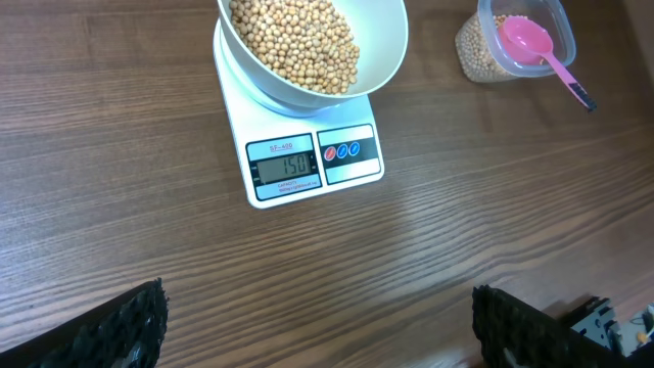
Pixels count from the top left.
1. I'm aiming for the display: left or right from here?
Left.
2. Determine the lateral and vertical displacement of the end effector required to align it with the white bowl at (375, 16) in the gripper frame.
46 mm right, 77 mm up.
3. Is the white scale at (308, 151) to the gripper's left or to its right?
Left.
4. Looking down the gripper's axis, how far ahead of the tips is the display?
220 mm.
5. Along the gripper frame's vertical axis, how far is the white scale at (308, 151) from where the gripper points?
43 mm down.
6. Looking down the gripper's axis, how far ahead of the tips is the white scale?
237 mm.
